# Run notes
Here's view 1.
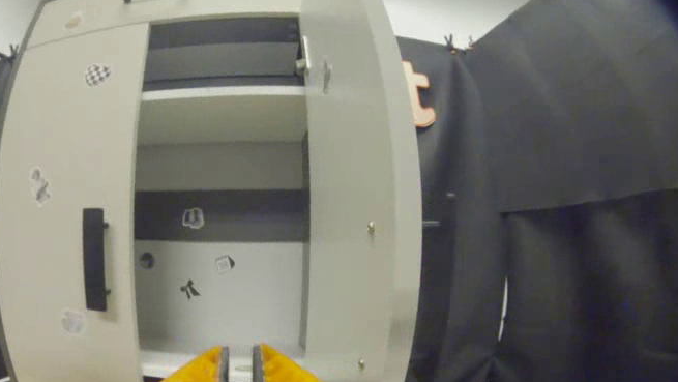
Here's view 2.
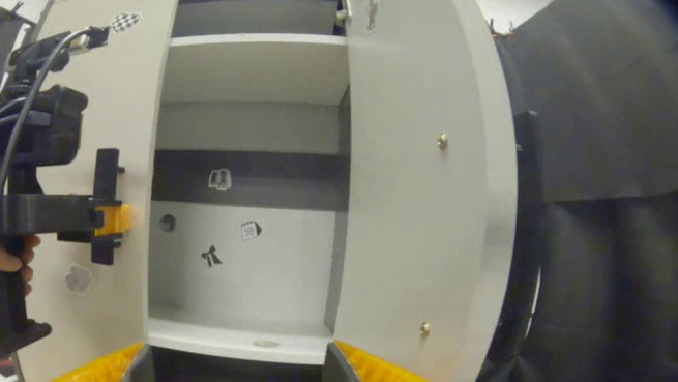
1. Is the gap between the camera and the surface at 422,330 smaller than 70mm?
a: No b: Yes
a: No
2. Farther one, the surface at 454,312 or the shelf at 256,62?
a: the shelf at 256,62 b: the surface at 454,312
a: the shelf at 256,62
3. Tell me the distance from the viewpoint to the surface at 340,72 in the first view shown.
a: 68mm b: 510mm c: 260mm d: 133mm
c: 260mm
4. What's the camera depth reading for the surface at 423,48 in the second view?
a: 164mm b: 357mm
a: 164mm
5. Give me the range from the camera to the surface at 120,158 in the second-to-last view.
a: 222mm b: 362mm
b: 362mm
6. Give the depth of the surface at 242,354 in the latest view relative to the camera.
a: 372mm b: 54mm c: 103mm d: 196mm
a: 372mm
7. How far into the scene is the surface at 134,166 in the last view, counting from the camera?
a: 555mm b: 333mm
b: 333mm
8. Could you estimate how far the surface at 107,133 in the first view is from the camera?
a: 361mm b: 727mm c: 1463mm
a: 361mm
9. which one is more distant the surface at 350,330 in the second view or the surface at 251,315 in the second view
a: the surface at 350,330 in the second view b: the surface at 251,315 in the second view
b: the surface at 251,315 in the second view
